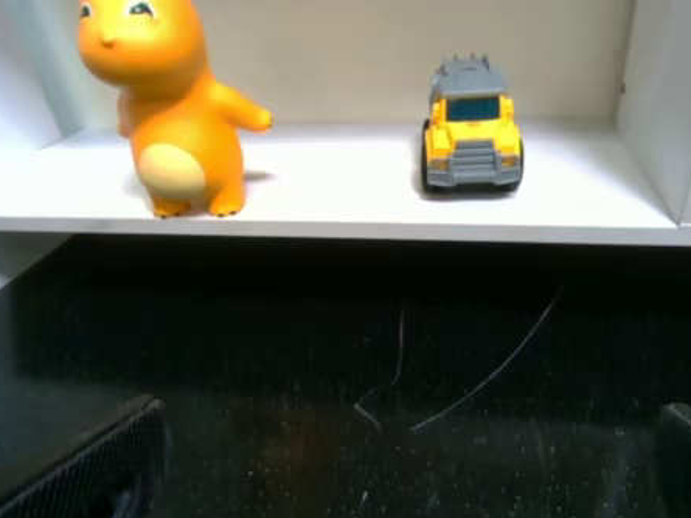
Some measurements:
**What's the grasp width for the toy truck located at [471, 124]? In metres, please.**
0.055

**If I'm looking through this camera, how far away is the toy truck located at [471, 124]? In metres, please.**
0.306

